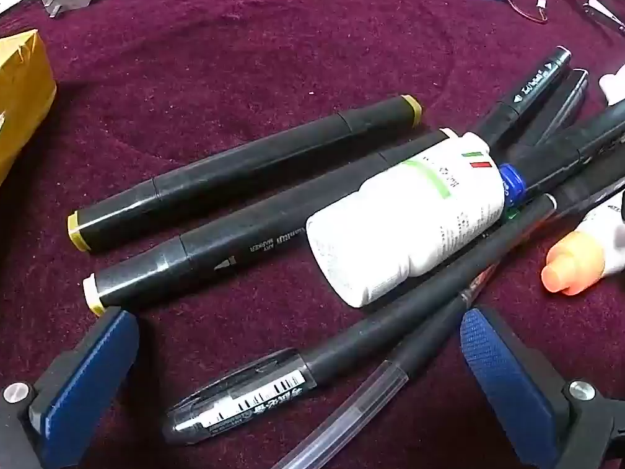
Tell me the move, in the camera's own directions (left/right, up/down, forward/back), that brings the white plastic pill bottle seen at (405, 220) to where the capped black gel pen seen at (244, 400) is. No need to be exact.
left: 42 mm, down: 46 mm, back: 11 mm
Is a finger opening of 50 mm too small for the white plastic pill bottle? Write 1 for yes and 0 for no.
0
